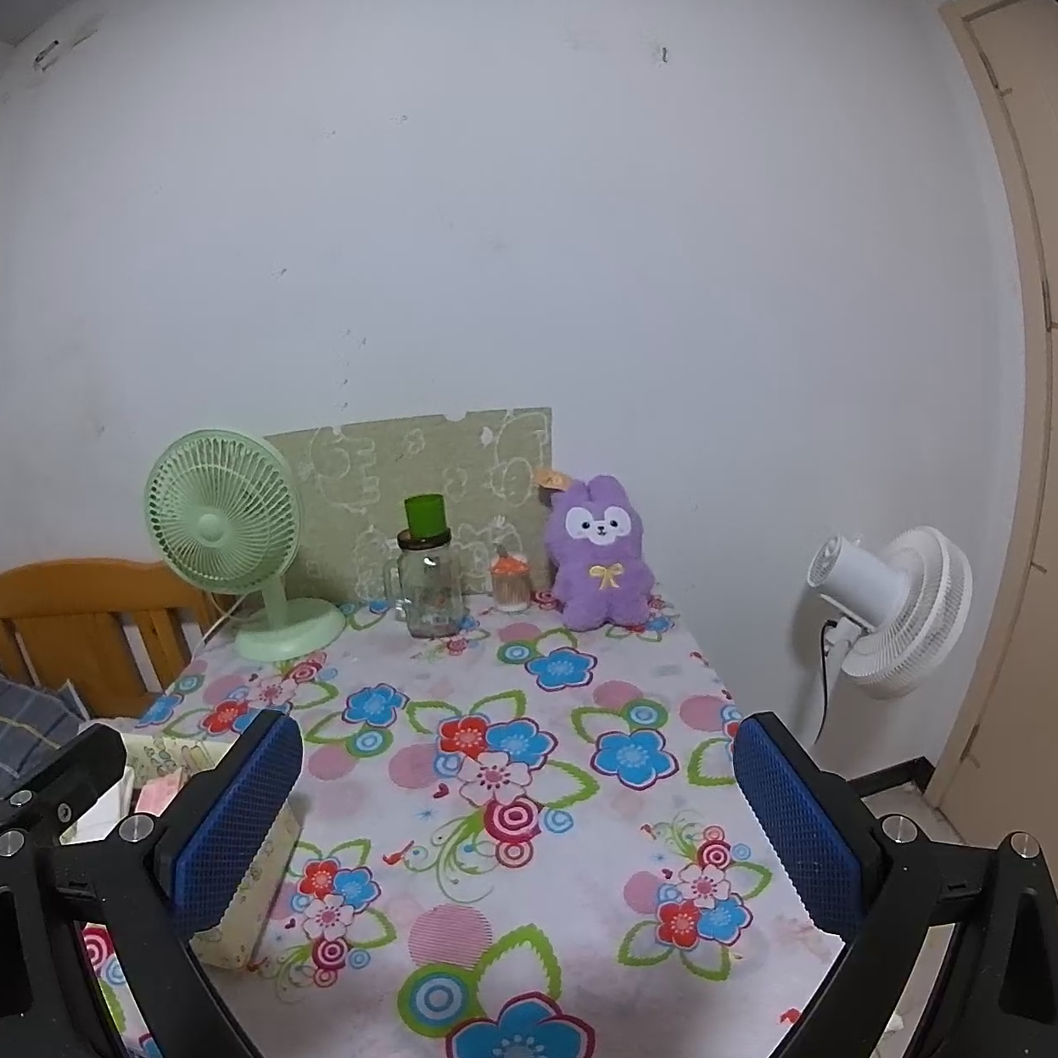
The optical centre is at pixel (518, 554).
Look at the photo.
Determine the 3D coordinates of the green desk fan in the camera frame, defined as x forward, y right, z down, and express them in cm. (53.7, -34.3, -7.7)
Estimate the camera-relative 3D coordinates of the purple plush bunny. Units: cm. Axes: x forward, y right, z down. (69.7, 10.4, -4.3)
